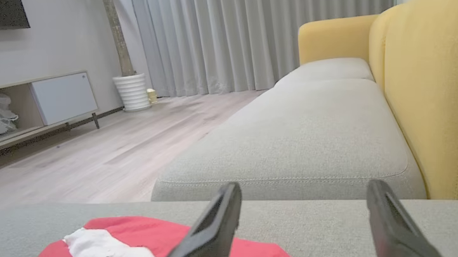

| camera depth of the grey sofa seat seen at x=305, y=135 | 69 cm |
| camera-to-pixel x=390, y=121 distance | 79 cm |
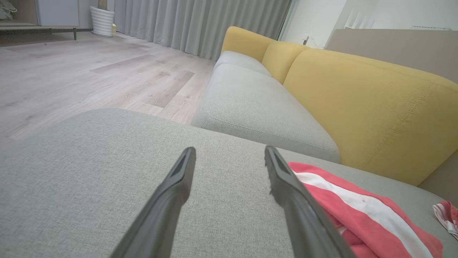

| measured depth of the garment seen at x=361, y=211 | 22 cm |
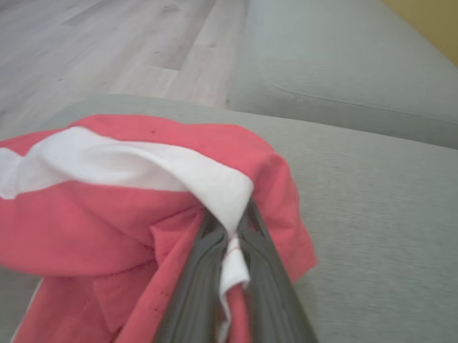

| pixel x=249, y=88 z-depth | 47 cm |
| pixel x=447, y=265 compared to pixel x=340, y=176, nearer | pixel x=447, y=265 |
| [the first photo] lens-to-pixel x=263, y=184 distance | 58 cm |
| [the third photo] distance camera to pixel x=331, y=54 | 47 cm |
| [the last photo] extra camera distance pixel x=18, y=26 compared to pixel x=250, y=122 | 92 cm |
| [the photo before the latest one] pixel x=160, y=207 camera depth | 7 cm |
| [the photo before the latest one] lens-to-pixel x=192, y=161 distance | 10 cm |
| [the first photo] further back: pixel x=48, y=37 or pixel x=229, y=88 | pixel x=229, y=88 |
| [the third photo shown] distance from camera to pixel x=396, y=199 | 22 cm |
